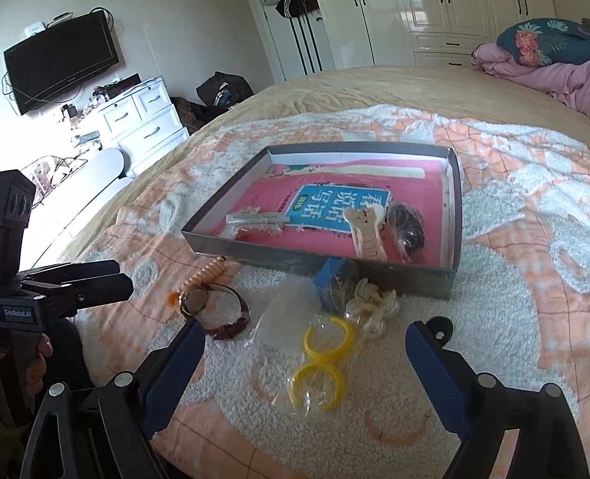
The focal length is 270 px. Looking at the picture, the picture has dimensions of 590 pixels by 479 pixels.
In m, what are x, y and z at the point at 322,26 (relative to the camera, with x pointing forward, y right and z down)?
(2.403, 0.285, -2.513)

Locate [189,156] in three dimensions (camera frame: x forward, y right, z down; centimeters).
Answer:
(66.6, -28.4, -22.5)

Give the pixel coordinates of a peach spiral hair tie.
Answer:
(206, 276)

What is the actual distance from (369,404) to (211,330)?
149mm

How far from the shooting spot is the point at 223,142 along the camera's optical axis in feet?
2.114

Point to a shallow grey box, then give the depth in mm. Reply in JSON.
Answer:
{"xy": [307, 260], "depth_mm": 237}

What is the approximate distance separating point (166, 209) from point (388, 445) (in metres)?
0.478

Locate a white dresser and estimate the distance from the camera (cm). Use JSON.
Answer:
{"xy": [141, 117], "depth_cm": 129.8}

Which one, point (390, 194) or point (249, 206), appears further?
point (249, 206)

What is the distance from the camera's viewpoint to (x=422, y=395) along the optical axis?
5.58 inches

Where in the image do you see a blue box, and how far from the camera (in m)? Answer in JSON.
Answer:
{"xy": [332, 277], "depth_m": 0.200}

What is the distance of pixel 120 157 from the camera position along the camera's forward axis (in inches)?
46.37

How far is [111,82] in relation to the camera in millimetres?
1199

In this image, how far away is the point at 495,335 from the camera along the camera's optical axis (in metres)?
0.151

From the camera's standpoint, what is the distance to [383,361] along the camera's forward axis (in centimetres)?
17.2

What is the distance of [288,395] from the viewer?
168 millimetres

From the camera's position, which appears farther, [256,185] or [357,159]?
[256,185]

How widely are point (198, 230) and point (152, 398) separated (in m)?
0.289

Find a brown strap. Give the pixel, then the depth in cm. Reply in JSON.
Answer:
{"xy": [216, 309], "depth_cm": 25.3}

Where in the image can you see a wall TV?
(61, 60)

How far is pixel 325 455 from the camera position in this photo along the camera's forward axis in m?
0.129

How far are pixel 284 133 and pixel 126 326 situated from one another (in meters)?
0.513

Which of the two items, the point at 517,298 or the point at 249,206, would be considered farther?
the point at 249,206
